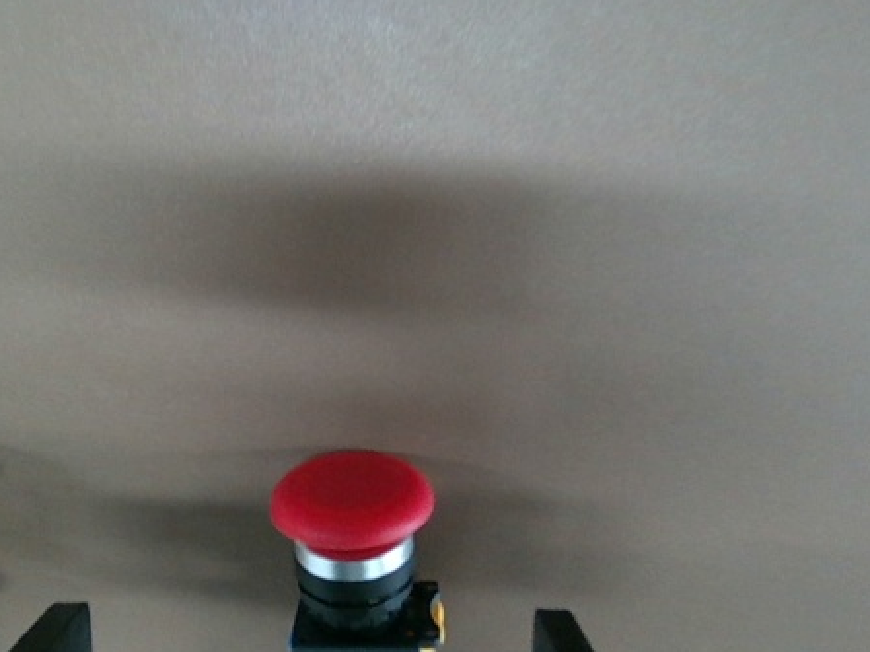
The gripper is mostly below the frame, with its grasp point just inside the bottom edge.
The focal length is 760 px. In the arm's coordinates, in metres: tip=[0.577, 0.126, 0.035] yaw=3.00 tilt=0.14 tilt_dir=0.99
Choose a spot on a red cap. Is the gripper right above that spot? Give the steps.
Red cap: at (355, 503)
Spot straight below the gripper: (325, 596)
Error right in the image ≈ 0.007 m
Error up in the image ≈ 0.021 m
Image right, in the arm's axes = (cos(yaw), sin(yaw)) = (cos(3.00), sin(3.00)) = (-0.990, 0.141)
Image up, in the arm's axes = (-sin(yaw), cos(yaw)) = (-0.141, -0.990)
Move = error right × image right + error up × image up = 0.007 × (-0.990, 0.141) + 0.021 × (-0.141, -0.990) = (-0.010, -0.020) m
New position = tip + move = (0.577, 0.126) + (-0.010, -0.020) = (0.567, 0.106) m
Length of the move = √((-0.010)² + (-0.020)²) = 0.022 m
Lined up (within 0.02 m)? 0.022 ≥ 0.02, so no
